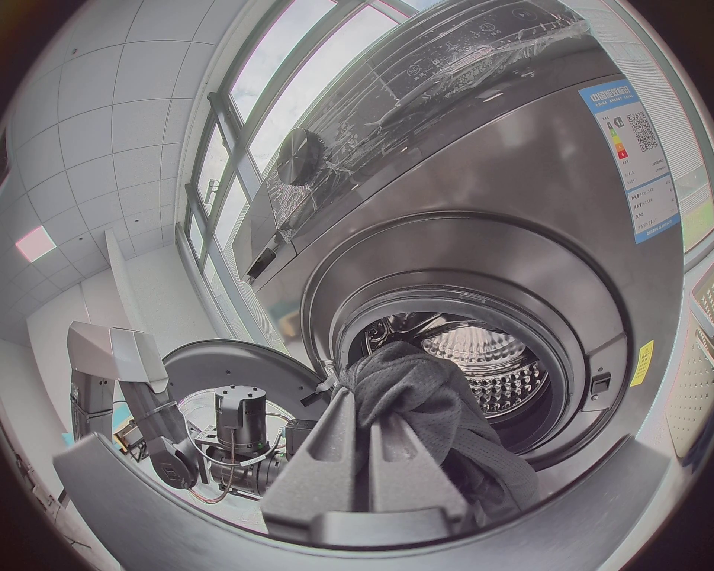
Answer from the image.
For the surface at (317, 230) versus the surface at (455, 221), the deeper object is the surface at (317, 230).
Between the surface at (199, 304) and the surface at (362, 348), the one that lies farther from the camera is the surface at (199, 304).
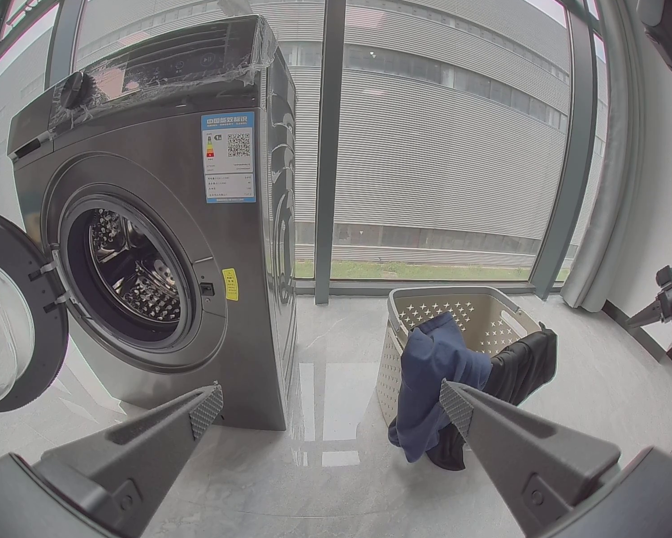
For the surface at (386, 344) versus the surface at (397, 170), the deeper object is the surface at (397, 170).
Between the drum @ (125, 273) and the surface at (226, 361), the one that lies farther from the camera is the drum @ (125, 273).
